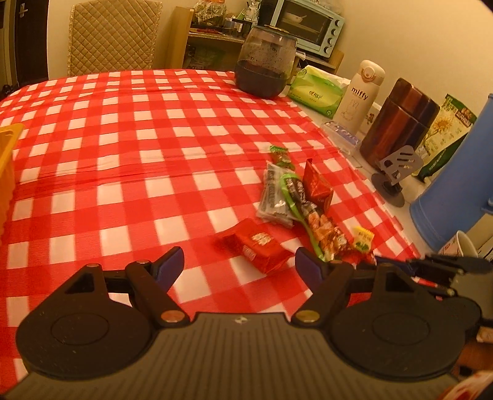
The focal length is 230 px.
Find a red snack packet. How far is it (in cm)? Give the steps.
Location: (247, 239)
Edge pixels: (232, 226), (280, 266)
Size in pixels = √((280 − 232)² + (266 − 226)²) = 62 px
Physical size ≈ 5.8 cm
Distance = focal length × physical size / size in pixels = 230 × 5.8 / 62 = 21.5 cm
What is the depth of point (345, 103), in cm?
45.4
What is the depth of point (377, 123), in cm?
40.5
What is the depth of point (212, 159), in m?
0.29
